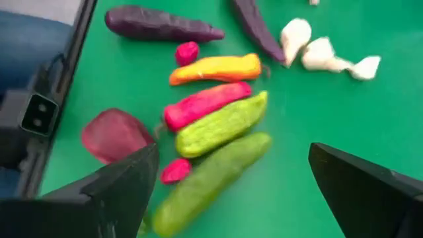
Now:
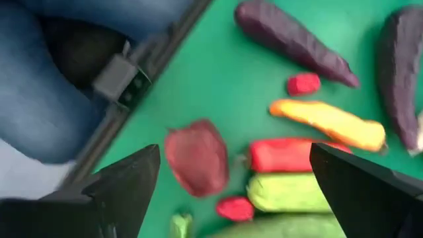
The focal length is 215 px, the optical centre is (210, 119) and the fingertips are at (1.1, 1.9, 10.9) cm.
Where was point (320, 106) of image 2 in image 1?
[204, 60]
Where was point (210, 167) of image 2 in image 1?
[130, 141]
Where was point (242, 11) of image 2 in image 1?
[110, 19]
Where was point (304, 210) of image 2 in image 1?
[224, 140]
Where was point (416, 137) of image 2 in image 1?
[282, 51]
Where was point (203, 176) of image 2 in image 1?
[126, 149]
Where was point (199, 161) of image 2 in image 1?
[118, 140]
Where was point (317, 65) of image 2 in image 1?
[186, 33]
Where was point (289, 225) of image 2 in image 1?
[218, 154]
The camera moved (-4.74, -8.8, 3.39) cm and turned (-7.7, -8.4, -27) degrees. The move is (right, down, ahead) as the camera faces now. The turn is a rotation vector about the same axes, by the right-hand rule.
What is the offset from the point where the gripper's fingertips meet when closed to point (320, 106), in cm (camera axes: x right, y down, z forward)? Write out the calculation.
Same point in image 1: (204, 60)
Lens distortion: small
With the camera's turn undone = (204, 60) rotated by (7.7, 8.4, 27) degrees = (271, 39)
Disparity in y = 39 - 106 = -67 px
Pixels from centre = 39 - 119 = -80 px
Depth = (focal length × move down - pixels from centre × move ahead) / disparity = (215 × (-8.8) - (-80) × 3.39) / (-67) = (-1892 - (-271.2)) / (-67) = -1620.8 / (-67) = 24.2 cm
Right of the camera = (x - centre x) × depth / focal length = (320 - 210) × 24.2 / 215 = 12.4 cm
Down from the camera = (y - centre y) × depth / focal length = (106 - 119) × 24.2 / 215 = -1.5 cm
Offset = (right, down, depth) - fingertips = (12.4, -1.5, 24.2) - (1.1, 1.9, 10.9) = (11.3, -3.4, 13.3) cm
Is that point where the fingertips would close? no
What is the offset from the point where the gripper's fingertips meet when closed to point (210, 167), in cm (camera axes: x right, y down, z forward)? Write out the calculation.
Same point in image 1: (130, 141)
Lens distortion: small
With the camera's turn undone = (130, 141) rotated by (7.7, 8.4, 27) degrees = (168, 83)
Disparity in y = 83 - 167 = -84 px
Pixels from centre = 83 - 119 = -36 px
Depth = (focal length × move down - pixels from centre × move ahead) / disparity = (215 × (-8.8) - (-36) × 3.39) / (-84) = (-1892 - (-122.04)) / (-84) = -1769.96 / (-84) = 21.1 cm
Right of the camera = (x - centre x) × depth / focal length = (210 - 210) × 21.1 / 215 = 0.0 cm
Down from the camera = (y - centre y) × depth / focal length = (167 - 119) × 21.1 / 215 = 4.7 cm
Offset = (right, down, depth) - fingertips = (0.0, 4.7, 21.1) - (1.1, 1.9, 10.9) = (-1.1, 2.8, 10.2) cm
Is that point where the fingertips would close? no
